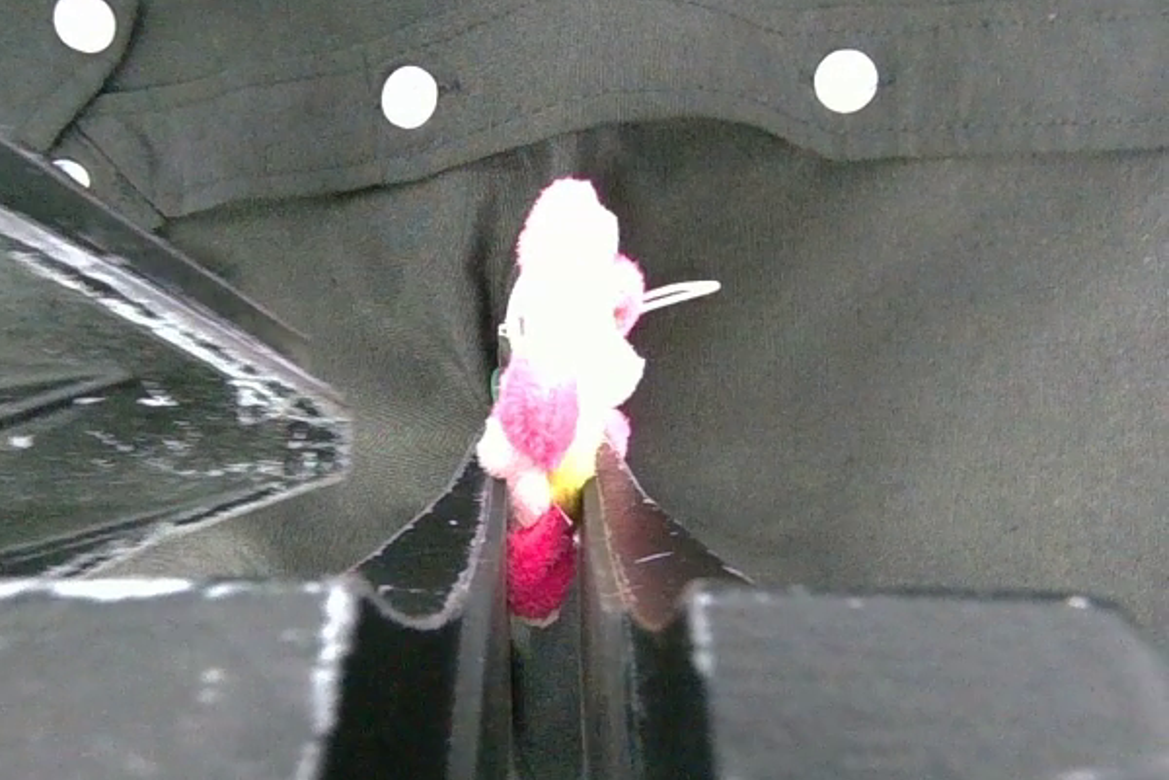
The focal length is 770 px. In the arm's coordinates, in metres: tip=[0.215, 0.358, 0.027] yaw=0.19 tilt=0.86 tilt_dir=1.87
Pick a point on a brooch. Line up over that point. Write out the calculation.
Brooch: at (564, 369)
Where the gripper would land: (548, 449)
Offset right in the image ≈ 0.007 m
Offset up in the image ≈ 0.017 m
Image right, in the arm's axes = (cos(yaw), sin(yaw)) = (cos(0.19), sin(0.19)) = (0.982, 0.189)
Image up, in the arm's axes = (-sin(yaw), cos(yaw)) = (-0.189, 0.982)
Move = offset right * image right + offset up * image up = 0.007 * (0.982, 0.189) + 0.017 * (-0.189, 0.982) = (0.004, 0.018) m
New position = tip + move = (0.215, 0.358) + (0.004, 0.018) = (0.219, 0.376) m
Distance to move = sqrt(0.004^2 + 0.018^2) = 0.018 m
Lined up before the move (within 0.02 m)? 0.018 < 0.02, so yes
